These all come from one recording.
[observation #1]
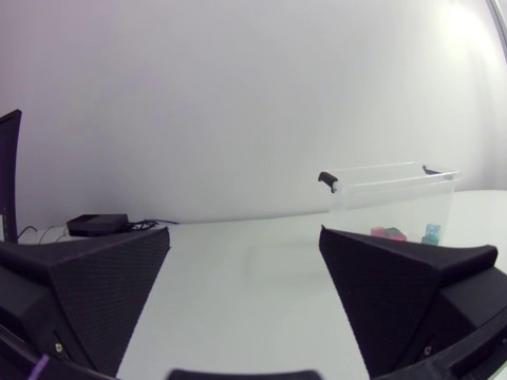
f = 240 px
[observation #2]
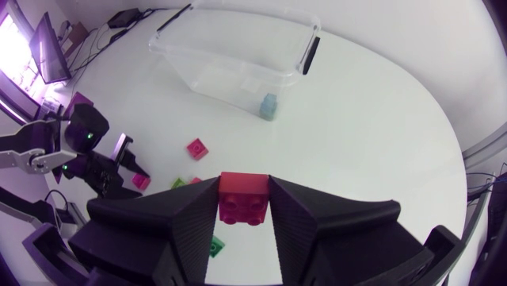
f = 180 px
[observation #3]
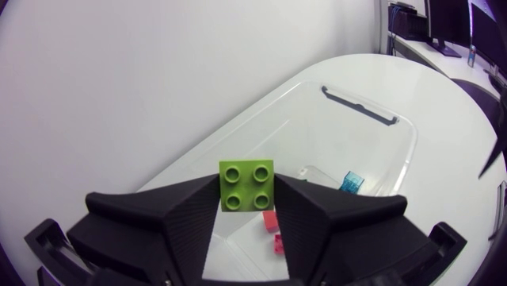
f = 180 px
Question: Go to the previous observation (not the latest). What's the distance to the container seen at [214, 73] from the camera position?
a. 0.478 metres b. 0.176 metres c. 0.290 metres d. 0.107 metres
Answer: c. 0.290 metres

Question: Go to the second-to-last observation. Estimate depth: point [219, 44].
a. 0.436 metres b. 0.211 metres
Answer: a. 0.436 metres

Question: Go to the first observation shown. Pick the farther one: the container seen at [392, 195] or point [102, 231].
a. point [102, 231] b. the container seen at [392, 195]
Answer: a. point [102, 231]

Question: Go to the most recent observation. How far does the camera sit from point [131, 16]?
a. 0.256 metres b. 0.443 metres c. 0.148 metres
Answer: a. 0.256 metres

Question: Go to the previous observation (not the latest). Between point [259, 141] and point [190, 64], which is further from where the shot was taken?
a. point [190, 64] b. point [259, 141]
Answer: b. point [259, 141]

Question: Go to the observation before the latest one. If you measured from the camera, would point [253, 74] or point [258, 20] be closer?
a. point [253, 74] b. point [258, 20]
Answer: a. point [253, 74]

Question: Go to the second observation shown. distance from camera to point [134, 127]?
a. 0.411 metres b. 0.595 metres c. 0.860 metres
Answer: a. 0.411 metres

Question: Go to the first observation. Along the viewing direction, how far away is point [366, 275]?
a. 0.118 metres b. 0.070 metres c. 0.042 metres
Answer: b. 0.070 metres

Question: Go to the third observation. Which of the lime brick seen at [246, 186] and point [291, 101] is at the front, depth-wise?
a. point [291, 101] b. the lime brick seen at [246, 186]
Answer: b. the lime brick seen at [246, 186]

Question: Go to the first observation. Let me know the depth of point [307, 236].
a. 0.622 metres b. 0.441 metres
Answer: a. 0.622 metres

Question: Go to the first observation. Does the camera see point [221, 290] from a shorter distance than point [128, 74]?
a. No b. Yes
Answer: b. Yes

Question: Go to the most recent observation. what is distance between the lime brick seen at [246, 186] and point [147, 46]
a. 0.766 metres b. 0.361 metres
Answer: b. 0.361 metres

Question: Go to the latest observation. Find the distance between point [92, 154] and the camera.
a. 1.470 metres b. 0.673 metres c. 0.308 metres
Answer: c. 0.308 metres

